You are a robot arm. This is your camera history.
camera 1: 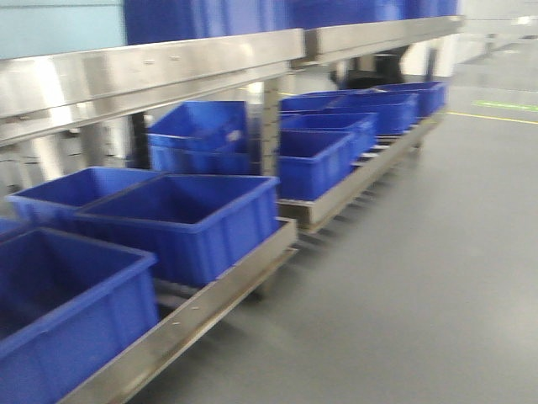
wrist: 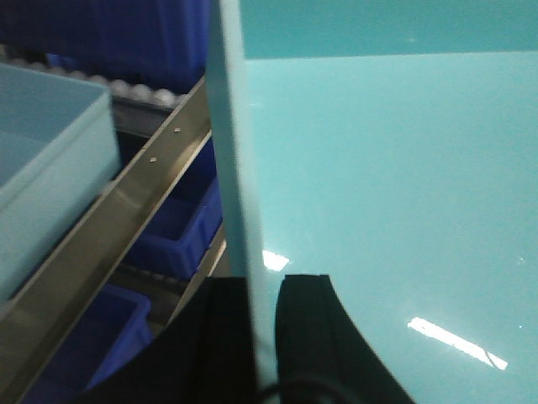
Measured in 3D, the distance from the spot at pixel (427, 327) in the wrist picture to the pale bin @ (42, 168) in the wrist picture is 0.31 metres.
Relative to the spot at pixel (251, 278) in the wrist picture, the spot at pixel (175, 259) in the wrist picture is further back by 0.74 metres.
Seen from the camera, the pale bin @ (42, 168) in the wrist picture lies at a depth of 0.34 metres.
